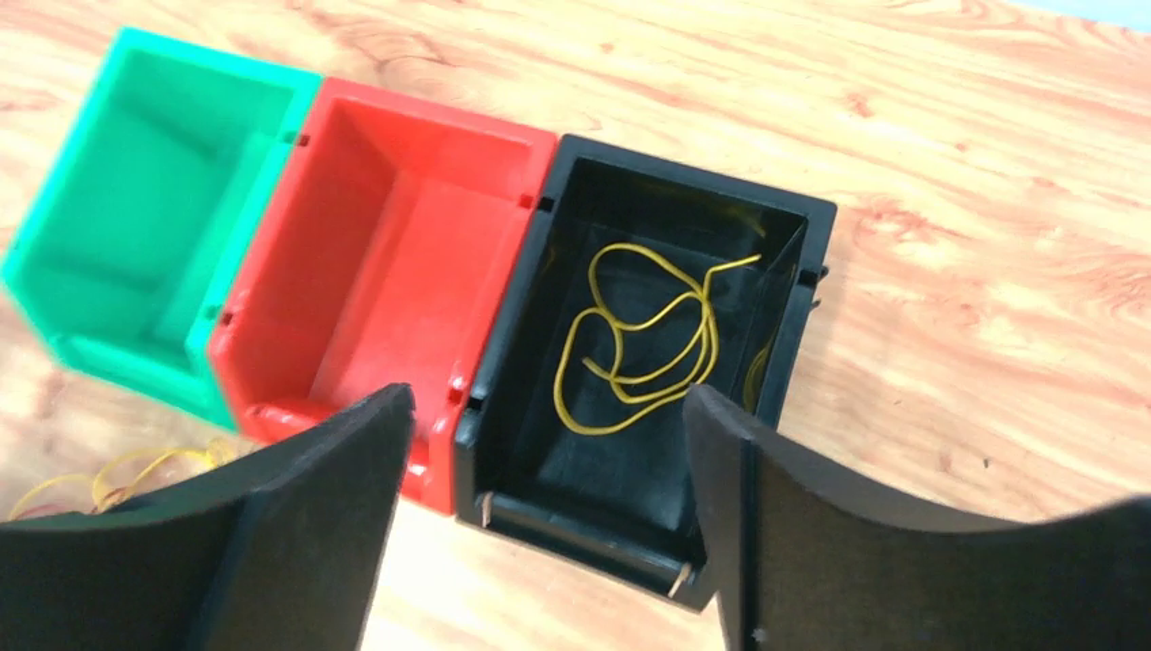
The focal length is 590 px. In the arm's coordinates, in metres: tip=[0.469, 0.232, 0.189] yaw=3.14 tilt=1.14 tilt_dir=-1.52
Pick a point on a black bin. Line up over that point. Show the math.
Black bin: at (585, 495)
Where the gripper would land: (594, 437)
Gap right in the image ~ -0.006 m
Gap up in the image ~ -0.027 m
Image right, in the arm's axes = (cos(yaw), sin(yaw)) = (cos(3.14), sin(3.14)) = (-1.000, 0.002)
Image up, in the arm's axes = (-sin(yaw), cos(yaw)) = (-0.002, -1.000)
Move = gap right * image right + gap up * image up = -0.006 * (-1.000, 0.002) + (-0.027) * (-0.002, -1.000) = (0.006, 0.027) m
Target = tip + move = (0.469, 0.232) + (0.006, 0.027) = (0.475, 0.259) m
Length of the move = sqrt(0.006**2 + 0.027**2) = 0.028 m
Lined up to begin with (within 0.02 m)? 0.028 >= 0.02, so no
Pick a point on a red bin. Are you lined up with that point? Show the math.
Red bin: at (369, 285)
Where the gripper would land: (594, 437)
Gap right in the image ~ -0.129 m
Gap up in the image ~ 0.088 m
Image right, in the arm's axes = (cos(yaw), sin(yaw)) = (cos(3.14), sin(3.14)) = (-1.000, 0.002)
Image up, in the arm's axes = (-sin(yaw), cos(yaw)) = (-0.002, -1.000)
Move = gap right * image right + gap up * image up = -0.129 * (-1.000, 0.002) + 0.088 * (-0.002, -1.000) = (0.129, -0.088) m
Target = tip + move = (0.469, 0.232) + (0.129, -0.088) = (0.598, 0.144) m
Length of the move = sqrt(0.129**2 + (-0.088)**2) = 0.156 m
Lined up (within 0.02 m)? 0.156 >= 0.02, so no
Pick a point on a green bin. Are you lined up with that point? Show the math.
Green bin: at (129, 244)
Where the gripper would land: (594, 437)
Gap right in the image ~ -0.258 m
Gap up in the image ~ 0.107 m
Image right, in the arm's axes = (cos(yaw), sin(yaw)) = (cos(3.14), sin(3.14)) = (-1.000, 0.002)
Image up, in the arm's axes = (-sin(yaw), cos(yaw)) = (-0.002, -1.000)
Move = gap right * image right + gap up * image up = -0.258 * (-1.000, 0.002) + 0.107 * (-0.002, -1.000) = (0.258, -0.108) m
Target = tip + move = (0.469, 0.232) + (0.258, -0.108) = (0.727, 0.124) m
Length of the move = sqrt(0.258**2 + (-0.108)**2) = 0.280 m
Lined up (within 0.02 m)? 0.280 >= 0.02, so no
